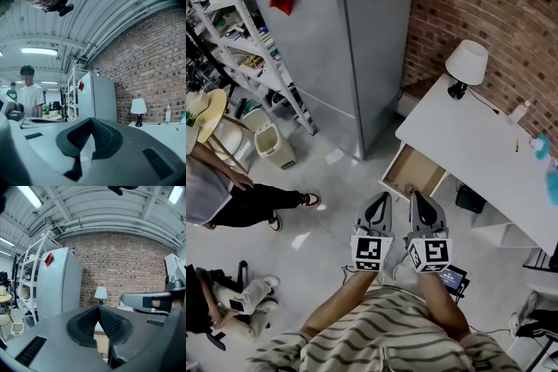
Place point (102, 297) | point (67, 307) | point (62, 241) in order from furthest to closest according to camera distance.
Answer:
point (62, 241) > point (102, 297) > point (67, 307)

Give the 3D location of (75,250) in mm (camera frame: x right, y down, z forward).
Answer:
(-455, -698, 1256)

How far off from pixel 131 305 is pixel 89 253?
1.238 metres

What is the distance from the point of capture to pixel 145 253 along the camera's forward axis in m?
0.892

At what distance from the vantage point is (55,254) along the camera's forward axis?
581 millimetres

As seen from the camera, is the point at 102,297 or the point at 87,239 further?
the point at 87,239

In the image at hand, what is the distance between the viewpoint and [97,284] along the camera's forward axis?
3.427 ft

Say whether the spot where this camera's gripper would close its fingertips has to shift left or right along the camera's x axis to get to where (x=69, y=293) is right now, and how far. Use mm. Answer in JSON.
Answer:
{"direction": "left", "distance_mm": 323}

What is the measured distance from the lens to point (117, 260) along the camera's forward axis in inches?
40.09

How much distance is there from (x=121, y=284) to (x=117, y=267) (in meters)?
0.349

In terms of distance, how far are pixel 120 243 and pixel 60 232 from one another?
1722 millimetres

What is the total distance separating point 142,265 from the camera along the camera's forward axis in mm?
890

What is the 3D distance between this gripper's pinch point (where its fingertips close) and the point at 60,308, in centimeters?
60.1

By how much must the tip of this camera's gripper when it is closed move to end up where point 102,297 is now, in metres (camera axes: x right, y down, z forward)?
(0.119, 0.221, 0.673)

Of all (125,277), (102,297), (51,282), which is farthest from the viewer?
(125,277)

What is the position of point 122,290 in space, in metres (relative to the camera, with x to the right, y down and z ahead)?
(0.547, 0.210, 0.932)

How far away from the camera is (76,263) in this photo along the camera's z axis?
32.41 inches

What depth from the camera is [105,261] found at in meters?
1.064

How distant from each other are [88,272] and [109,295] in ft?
1.987

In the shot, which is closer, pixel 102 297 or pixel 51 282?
pixel 51 282

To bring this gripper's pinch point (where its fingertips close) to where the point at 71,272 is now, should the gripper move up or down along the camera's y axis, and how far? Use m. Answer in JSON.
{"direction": "up", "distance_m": 0.140}

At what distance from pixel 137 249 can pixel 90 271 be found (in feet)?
3.927

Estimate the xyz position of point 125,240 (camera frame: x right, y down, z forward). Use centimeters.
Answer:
(77.4, -94.9, 102.8)

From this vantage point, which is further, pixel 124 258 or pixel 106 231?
pixel 106 231

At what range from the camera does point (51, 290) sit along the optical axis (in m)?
0.537

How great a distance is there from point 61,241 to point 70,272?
5.104 ft

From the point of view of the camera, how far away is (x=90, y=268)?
111.2cm
